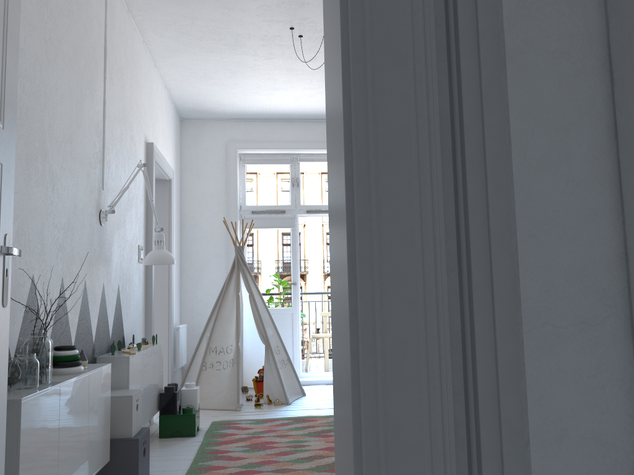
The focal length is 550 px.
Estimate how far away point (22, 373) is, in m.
1.831
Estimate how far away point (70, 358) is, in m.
2.292
